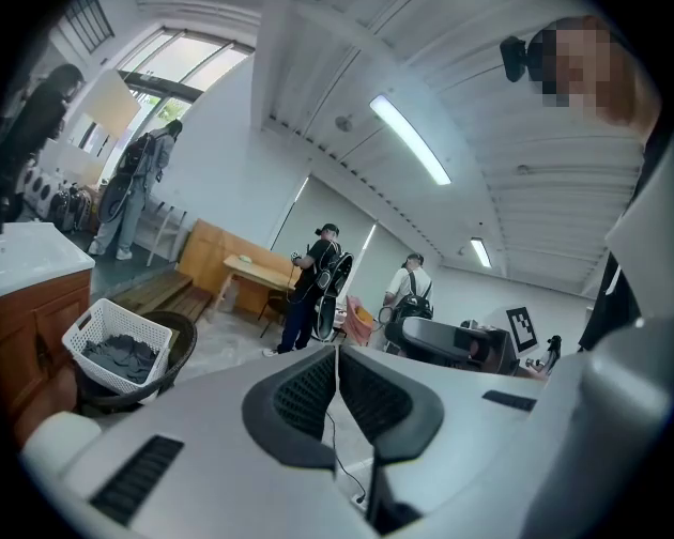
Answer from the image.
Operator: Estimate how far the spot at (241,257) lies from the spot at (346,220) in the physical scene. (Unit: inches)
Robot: 80.9 inches
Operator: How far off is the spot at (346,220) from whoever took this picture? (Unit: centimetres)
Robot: 318.4 centimetres
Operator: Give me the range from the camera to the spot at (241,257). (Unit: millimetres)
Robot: 2125 millimetres
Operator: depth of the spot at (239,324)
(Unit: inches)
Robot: 76.1 inches
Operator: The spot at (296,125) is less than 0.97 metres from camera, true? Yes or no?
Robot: No
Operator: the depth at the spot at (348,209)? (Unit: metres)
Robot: 3.156 metres
